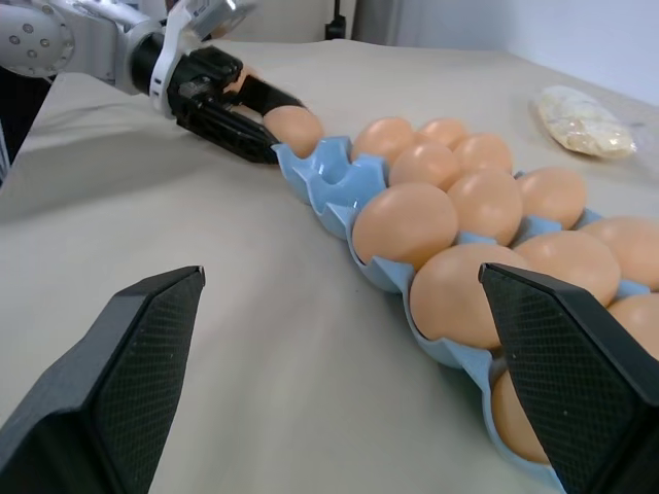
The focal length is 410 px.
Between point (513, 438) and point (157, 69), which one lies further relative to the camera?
point (157, 69)

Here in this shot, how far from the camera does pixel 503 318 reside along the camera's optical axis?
0.313ft

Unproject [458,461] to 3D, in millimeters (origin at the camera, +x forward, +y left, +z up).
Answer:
(140, -47, -75)

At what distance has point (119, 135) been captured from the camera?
0.326 meters

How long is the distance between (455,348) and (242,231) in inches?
5.46

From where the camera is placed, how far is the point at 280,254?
0.739ft

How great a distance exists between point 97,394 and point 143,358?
0.013 meters

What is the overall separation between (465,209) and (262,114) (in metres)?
0.209

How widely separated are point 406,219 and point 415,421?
84 mm

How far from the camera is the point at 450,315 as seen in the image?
154mm

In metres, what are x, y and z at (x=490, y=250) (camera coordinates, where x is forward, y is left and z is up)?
(0.165, -0.067, -0.002)

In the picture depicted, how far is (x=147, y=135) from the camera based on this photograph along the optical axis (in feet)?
1.086

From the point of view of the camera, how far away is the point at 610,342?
0.065 metres

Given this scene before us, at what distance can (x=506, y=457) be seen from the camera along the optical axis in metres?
0.142

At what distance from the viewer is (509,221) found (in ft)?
0.669

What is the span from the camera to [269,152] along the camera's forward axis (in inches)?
11.15

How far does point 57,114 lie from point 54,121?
0.016m

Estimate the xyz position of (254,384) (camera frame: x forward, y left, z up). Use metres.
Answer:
(0.158, 0.027, -0.054)

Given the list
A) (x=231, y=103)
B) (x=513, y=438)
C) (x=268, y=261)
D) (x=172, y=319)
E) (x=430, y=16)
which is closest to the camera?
(x=172, y=319)

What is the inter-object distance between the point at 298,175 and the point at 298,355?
0.361 ft

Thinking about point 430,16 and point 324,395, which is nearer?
point 324,395

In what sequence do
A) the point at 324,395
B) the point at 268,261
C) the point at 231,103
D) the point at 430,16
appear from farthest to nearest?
the point at 430,16 > the point at 231,103 > the point at 268,261 > the point at 324,395

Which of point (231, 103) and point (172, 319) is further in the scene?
point (231, 103)
